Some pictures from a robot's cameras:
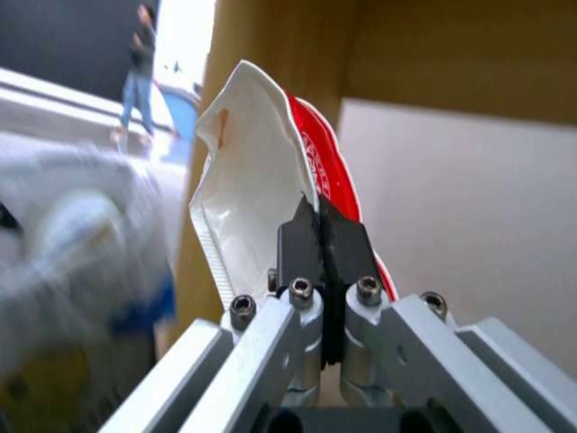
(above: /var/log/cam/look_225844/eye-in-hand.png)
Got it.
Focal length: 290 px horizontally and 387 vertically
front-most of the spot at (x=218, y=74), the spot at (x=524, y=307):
spot at (x=218, y=74)
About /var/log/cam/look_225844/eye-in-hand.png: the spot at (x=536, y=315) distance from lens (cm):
69.2
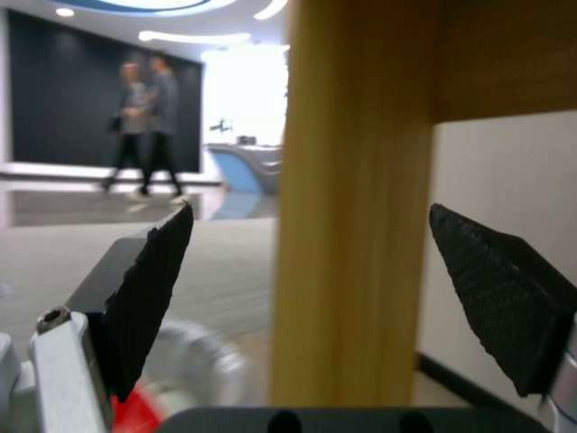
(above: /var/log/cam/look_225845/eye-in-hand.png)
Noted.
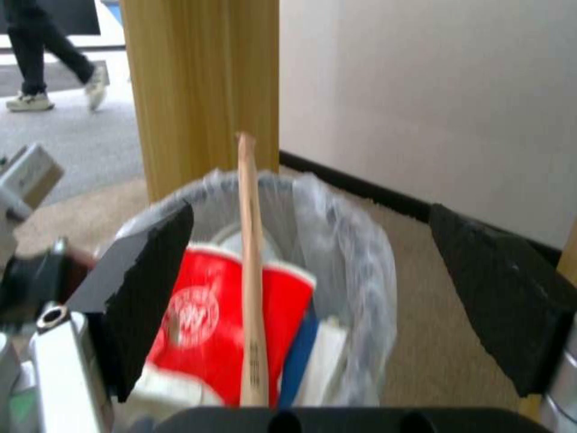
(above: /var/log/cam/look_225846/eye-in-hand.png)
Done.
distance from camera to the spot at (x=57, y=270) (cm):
19.9
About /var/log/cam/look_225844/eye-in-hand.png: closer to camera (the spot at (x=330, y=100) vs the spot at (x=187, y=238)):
spot at (x=187, y=238)
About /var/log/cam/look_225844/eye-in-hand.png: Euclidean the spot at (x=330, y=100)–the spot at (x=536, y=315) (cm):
62.8
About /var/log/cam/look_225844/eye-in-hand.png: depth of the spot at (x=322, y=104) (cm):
71.6
